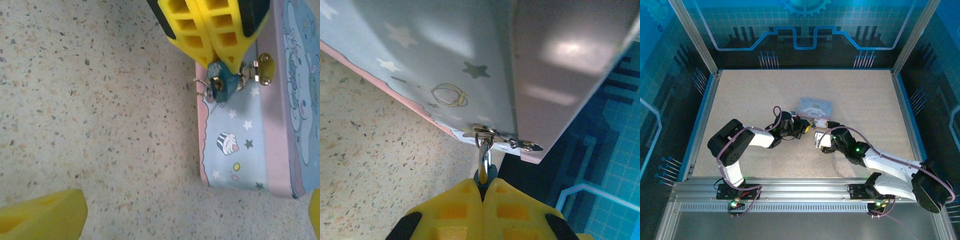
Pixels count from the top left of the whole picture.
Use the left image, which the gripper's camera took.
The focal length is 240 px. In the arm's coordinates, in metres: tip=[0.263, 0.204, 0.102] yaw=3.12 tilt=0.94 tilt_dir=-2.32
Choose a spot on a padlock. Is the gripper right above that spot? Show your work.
Padlock: at (220, 78)
Where the gripper would land: (104, 182)
Offset right in the image: about 0.031 m
Offset up in the image: about 0.062 m
Image right, in the arm's axes = (cos(yaw), sin(yaw)) = (cos(3.12), sin(3.12)) = (-1.000, 0.022)
Image up, in the arm's axes = (-sin(yaw), cos(yaw)) = (-0.022, -1.000)
Move = offset right * image right + offset up * image up = 0.031 * (-1.000, 0.022) + 0.062 * (-0.022, -1.000) = (-0.032, -0.061) m
Target = tip + move = (0.263, 0.204) + (-0.032, -0.061) = (0.231, 0.143) m
Distance to move = sqrt((-0.032)^2 + (-0.061)^2) = 0.069 m
Lined up (within 0.02 m)? 0.069 >= 0.02, so no
